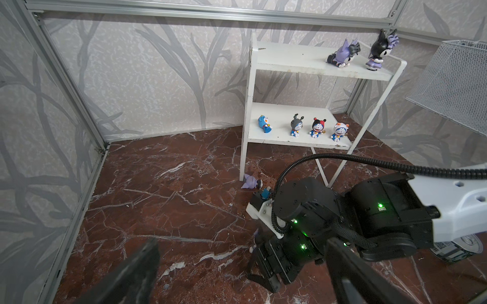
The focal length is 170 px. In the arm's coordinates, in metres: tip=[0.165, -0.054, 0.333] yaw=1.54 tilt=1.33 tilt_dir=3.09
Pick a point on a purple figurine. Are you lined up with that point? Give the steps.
Purple figurine: at (340, 58)
Spot straight below the gripper: below the image
Gap right in the image ≈ 0.193 m
Gap up in the image ≈ 0.323 m
Image right, in the arm's axes = (cos(yaw), sin(yaw)) = (cos(1.54), sin(1.54)) = (0.031, 1.000)
Image up, in the arm's axes = (-sin(yaw), cos(yaw)) = (-1.000, 0.031)
Move = gap right × image right + gap up × image up = 0.193 × (0.031, 1.000) + 0.323 × (-1.000, 0.031) = (-0.317, 0.203) m
Target = tip + move = (0.165, -0.054) + (-0.317, 0.203) = (-0.152, 0.149) m
Distance to move = √((-0.317)² + 0.203²) = 0.376 m
Lined up (within 0.02 m)? 0.376 ≥ 0.02, so no
